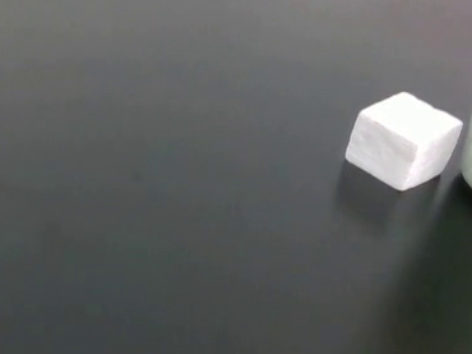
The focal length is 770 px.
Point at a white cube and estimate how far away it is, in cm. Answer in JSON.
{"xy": [402, 142], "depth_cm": 35.9}
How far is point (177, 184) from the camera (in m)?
0.360
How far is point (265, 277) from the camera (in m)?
0.311
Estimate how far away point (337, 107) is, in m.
0.434
